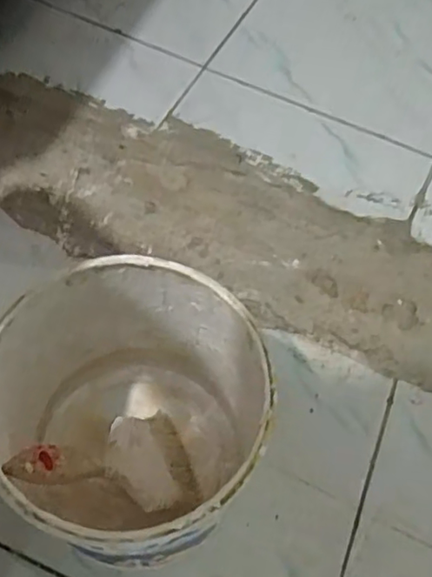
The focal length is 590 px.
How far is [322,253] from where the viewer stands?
0.616 m

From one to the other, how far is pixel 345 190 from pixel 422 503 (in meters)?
0.331

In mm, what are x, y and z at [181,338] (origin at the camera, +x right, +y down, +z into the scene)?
(-29, 40, 476)

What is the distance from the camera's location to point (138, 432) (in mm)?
463

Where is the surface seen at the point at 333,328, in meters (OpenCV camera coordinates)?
(0.114, 0.039, 0.581)

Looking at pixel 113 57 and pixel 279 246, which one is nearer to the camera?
pixel 279 246

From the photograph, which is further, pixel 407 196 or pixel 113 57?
pixel 113 57

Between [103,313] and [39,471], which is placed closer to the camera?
[39,471]

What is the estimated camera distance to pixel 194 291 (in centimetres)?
40.5

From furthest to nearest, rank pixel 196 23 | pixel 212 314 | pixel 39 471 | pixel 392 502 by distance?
pixel 196 23
pixel 392 502
pixel 212 314
pixel 39 471

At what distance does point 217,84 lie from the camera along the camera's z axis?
739 mm

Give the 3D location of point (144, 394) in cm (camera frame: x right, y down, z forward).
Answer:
(-6.5, 9.6, 52.9)

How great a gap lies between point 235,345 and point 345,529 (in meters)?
0.198

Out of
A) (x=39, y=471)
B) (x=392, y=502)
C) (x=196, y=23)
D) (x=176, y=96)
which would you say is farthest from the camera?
(x=196, y=23)

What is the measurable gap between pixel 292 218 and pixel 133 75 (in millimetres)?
279

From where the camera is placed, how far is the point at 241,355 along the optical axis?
42.1 centimetres

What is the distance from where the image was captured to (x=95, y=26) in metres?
0.776

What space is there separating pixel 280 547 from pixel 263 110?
489 millimetres

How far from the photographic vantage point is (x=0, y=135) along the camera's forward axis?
690 mm

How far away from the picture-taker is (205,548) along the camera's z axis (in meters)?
0.474

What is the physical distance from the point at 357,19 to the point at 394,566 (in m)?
0.653

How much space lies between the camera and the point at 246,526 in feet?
1.589

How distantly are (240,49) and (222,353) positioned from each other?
1.550 ft
